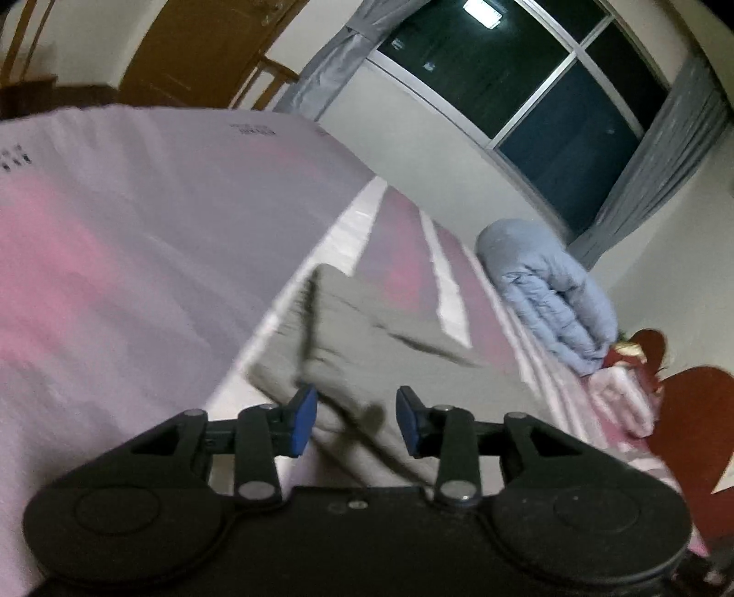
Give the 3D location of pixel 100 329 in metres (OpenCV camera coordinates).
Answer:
(-0.139, 0.009, 0.145)

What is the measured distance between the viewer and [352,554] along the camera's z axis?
0.145ft

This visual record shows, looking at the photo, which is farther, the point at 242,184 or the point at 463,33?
the point at 463,33

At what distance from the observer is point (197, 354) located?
182 millimetres

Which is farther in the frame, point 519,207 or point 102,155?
point 519,207

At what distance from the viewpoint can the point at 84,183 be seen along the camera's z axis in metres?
0.20

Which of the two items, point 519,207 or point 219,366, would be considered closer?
point 219,366

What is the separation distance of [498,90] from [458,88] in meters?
0.22

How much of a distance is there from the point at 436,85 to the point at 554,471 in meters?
1.84

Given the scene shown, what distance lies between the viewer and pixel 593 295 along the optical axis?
884 millimetres

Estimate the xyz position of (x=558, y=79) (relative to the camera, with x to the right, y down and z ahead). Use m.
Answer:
(1.099, -1.279, 1.302)

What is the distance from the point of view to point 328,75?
1.27 metres

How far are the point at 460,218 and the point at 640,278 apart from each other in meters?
1.26

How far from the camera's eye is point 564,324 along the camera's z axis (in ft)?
3.07

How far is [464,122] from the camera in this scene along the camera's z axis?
1.49 meters

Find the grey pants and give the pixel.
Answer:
(367, 349)

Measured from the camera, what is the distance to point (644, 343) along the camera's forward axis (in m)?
1.31
